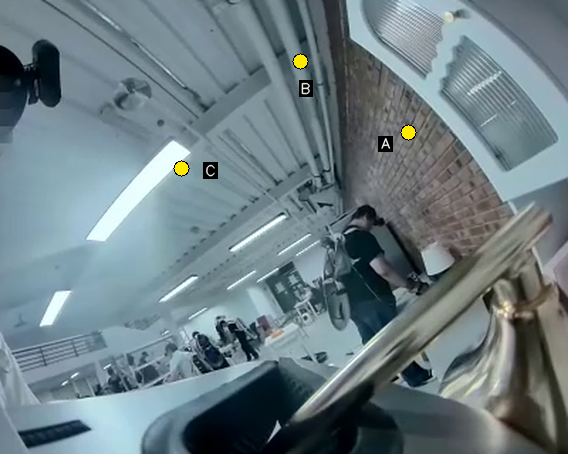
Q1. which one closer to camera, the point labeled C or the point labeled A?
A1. the point labeled A

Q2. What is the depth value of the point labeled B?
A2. around 4.1 ft

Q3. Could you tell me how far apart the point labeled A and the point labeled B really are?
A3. around 2.7 ft

